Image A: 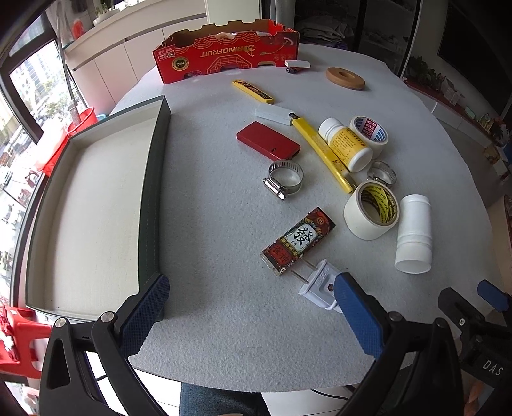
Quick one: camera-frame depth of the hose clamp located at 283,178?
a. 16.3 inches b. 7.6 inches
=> b
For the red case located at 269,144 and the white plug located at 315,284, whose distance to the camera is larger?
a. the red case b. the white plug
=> a
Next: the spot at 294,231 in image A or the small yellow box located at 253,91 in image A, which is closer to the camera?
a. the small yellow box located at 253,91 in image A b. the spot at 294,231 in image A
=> b
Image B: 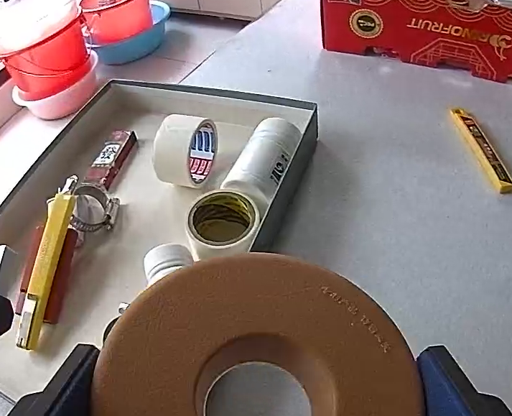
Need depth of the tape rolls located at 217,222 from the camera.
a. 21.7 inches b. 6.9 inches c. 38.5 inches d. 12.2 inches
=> d
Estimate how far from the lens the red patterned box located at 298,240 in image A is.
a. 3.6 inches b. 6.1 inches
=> b
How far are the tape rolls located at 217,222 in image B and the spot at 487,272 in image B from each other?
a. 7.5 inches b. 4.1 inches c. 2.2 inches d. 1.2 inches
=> a
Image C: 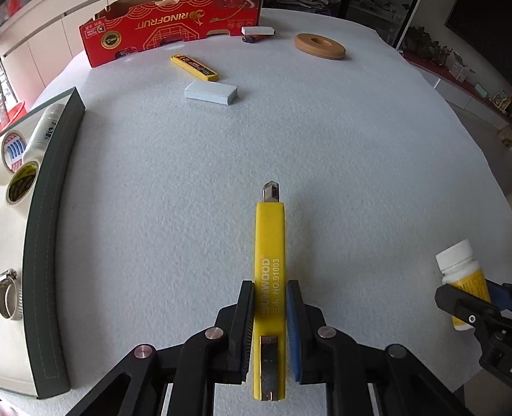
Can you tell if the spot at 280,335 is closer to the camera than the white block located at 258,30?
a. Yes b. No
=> a
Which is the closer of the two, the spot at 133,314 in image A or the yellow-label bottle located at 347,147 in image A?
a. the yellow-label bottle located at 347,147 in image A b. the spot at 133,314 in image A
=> b
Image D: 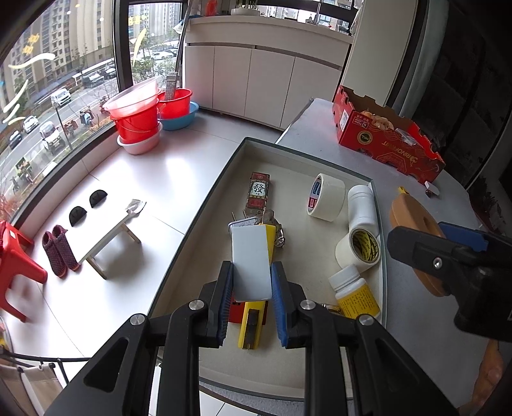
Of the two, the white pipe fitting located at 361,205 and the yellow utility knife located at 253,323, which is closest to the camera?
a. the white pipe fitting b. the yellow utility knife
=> b
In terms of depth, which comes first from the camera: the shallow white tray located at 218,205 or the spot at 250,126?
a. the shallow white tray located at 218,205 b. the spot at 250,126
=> a
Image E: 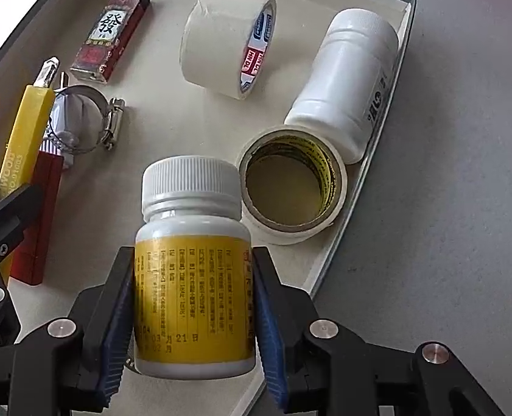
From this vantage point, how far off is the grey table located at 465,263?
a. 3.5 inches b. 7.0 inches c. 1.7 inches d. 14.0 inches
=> b
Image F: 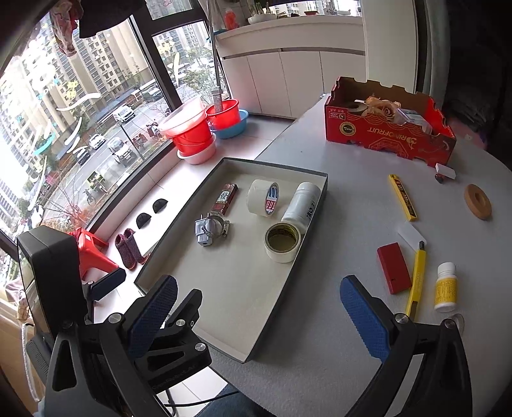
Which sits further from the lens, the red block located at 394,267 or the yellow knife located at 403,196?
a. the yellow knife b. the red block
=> a
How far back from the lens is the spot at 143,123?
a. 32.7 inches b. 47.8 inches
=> b
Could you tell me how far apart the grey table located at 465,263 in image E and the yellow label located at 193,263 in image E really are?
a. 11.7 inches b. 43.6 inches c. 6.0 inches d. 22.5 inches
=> c
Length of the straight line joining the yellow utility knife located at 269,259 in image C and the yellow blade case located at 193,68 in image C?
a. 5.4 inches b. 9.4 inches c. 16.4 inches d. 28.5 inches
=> b
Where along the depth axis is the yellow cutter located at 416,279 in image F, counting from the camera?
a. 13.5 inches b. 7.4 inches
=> b
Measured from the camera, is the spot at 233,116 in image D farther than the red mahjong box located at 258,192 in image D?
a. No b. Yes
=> b
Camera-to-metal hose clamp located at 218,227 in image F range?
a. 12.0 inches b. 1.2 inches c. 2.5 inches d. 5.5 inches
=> a
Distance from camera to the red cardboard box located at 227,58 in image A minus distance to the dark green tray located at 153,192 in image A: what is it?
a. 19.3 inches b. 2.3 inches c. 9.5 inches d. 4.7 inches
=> d
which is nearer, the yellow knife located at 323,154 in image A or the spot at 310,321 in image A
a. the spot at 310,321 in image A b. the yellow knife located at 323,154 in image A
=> a
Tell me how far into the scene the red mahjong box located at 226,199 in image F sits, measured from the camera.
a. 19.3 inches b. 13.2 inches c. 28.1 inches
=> b
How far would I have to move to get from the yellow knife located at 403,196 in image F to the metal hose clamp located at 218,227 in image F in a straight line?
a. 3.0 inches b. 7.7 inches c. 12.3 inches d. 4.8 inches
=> c
